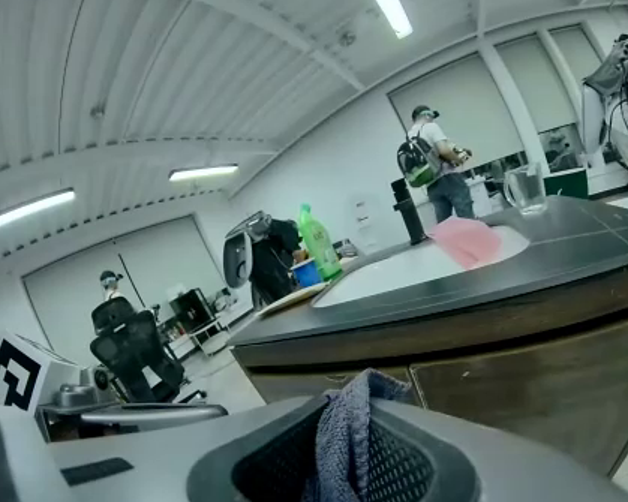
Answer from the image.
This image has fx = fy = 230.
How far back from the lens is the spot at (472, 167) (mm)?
Roughly 2887 mm from the viewpoint.
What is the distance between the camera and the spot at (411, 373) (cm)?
It's roughly 27.4 cm from the lens.
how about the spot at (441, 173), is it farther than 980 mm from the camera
Yes.
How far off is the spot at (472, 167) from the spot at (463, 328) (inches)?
My estimate is 145.8 in.
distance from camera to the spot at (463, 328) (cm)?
I'd estimate 21.8 cm.
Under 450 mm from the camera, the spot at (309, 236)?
No.
